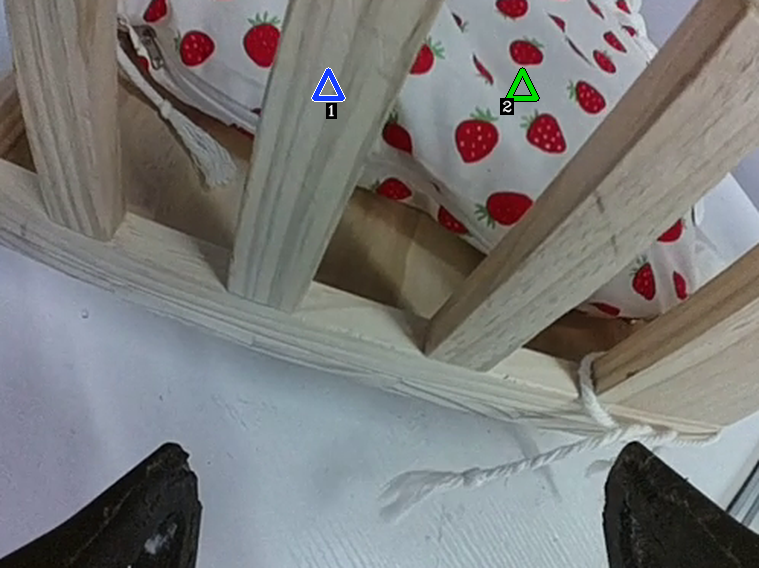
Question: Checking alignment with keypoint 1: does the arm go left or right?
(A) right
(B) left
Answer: (B)

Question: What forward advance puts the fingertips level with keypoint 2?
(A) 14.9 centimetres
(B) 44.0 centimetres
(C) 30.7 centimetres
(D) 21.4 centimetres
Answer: (A)

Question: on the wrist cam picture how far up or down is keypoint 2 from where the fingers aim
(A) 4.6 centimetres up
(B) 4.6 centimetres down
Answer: (A)

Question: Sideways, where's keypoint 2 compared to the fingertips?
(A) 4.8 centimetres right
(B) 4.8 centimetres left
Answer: (A)

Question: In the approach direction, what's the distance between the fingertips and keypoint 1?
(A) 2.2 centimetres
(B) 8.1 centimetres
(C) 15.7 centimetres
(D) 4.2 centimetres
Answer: (D)

